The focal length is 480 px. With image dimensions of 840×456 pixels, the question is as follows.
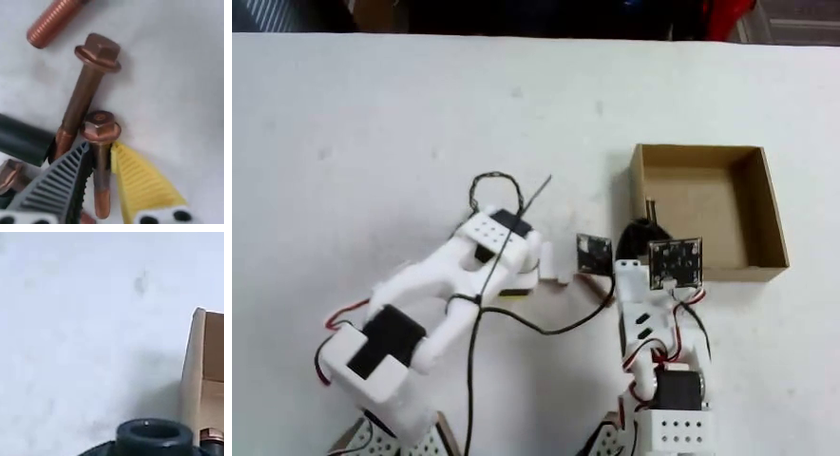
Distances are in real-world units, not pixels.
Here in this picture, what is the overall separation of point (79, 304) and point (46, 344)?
0.04 metres

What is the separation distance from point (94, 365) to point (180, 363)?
0.05 metres

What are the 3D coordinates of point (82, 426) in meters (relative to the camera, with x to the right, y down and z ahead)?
(-0.015, 0.042, 0.251)

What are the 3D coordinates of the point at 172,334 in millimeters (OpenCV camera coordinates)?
(38, -6, 305)

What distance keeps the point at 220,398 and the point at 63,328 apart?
10.6cm

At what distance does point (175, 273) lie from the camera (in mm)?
355

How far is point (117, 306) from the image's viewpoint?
1.059 feet

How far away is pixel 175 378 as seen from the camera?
0.28 m

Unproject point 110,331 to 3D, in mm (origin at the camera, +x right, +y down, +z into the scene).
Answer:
(-1, -8, 304)

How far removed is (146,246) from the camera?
379 millimetres

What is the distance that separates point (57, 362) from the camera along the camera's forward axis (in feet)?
0.93

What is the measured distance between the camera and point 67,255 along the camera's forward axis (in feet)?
1.19

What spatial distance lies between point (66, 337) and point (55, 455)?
0.278 feet

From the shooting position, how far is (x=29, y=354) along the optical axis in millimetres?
288

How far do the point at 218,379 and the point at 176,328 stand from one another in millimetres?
53

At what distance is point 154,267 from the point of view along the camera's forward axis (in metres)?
0.36

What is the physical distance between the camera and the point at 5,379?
27.2 cm
